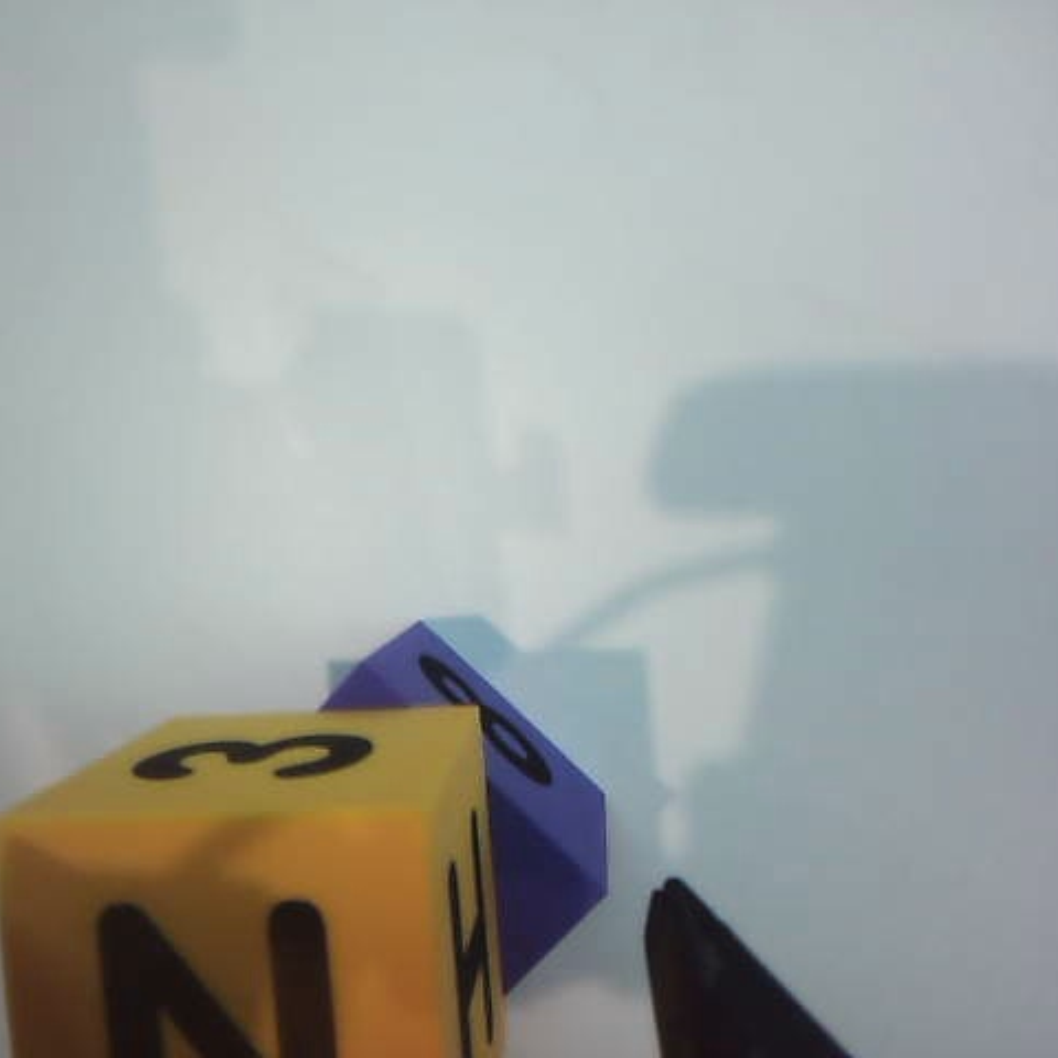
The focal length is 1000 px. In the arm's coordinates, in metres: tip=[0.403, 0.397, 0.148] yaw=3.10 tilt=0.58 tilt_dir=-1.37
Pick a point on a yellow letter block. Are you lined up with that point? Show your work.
Yellow letter block: at (265, 882)
Spot straight below the gripper: (329, 880)
Error right in the picture ≈ -0.007 m
Error up in the picture ≈ 0.000 m
Picture right, in the arm's axes = (cos(yaw), sin(yaw)) = (cos(3.10), sin(3.10)) = (-0.999, 0.042)
Picture up, in the arm's axes = (-sin(yaw), cos(yaw)) = (-0.042, -0.999)
Move = error right · picture right + error up · picture up = -0.007 · (-0.999, 0.042) + 0.000 · (-0.042, -0.999) = (0.007, 0.000) m
Goal = tip + move = (0.403, 0.397) + (0.007, 0.000) = (0.410, 0.397) m
Distance to move = √(0.007² + 0.000²) = 0.007 m
Lined up (within 0.02 m)? 0.007 < 0.02, so yes
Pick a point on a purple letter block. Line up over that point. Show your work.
Purple letter block: at (545, 805)
Spot straight below the gripper: (329, 880)
Error right in the picture ≈ 0.021 m
Error up in the picture ≈ -0.007 m, ignoring height (the point only appears above the landing spot because of the viewpoint)
Picture right, in the arm's axes = (cos(yaw), sin(yaw)) = (cos(3.10), sin(3.10)) = (-0.999, 0.042)
Picture up, in the arm's axes = (-sin(yaw), cos(yaw)) = (-0.042, -0.999)
Move = error right · picture right + error up · picture up = 0.021 · (-0.999, 0.042) + (-0.007) · (-0.042, -0.999) = (-0.021, 0.008) m
Goal = tip + move = (0.403, 0.397) + (-0.021, 0.008) = (0.382, 0.405) m
Distance to move = √((-0.021)² + 0.008²) = 0.022 m
Already lined up (within 0.02 m)? 0.022 ≥ 0.02, so no
